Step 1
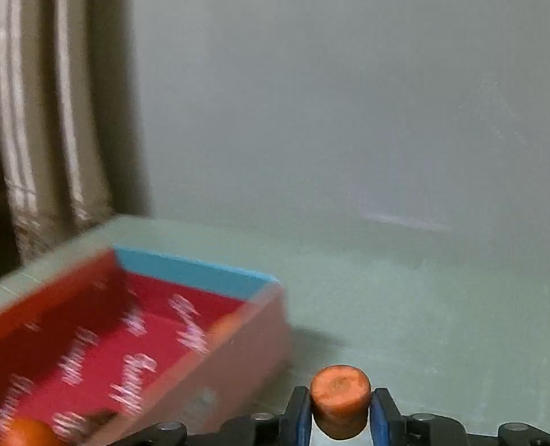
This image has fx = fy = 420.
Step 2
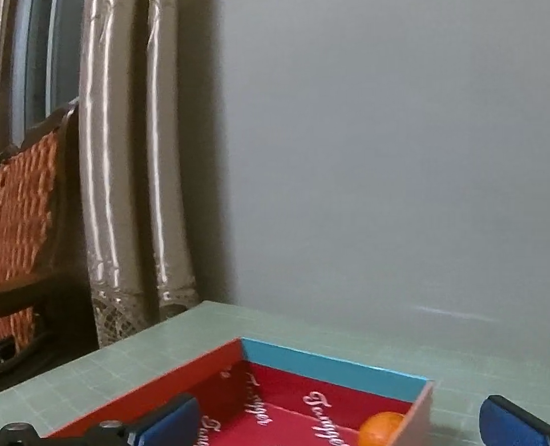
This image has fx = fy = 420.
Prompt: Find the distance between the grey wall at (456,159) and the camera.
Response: The grey wall at (456,159) sits 44.2 cm from the camera.

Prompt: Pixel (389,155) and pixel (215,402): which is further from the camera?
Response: Of pixel (389,155) and pixel (215,402), the camera is farther from pixel (389,155).

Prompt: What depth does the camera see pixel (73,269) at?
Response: From where the picture was taken, pixel (73,269) is about 71.8 cm away.

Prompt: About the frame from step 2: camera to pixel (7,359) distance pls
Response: The estimated depth of pixel (7,359) from the camera is 74.3 cm.

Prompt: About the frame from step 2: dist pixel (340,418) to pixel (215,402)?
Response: Measured point to point, pixel (340,418) and pixel (215,402) are 9.9 cm apart.

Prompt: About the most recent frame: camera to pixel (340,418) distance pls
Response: The depth at pixel (340,418) is 28.7 cm.

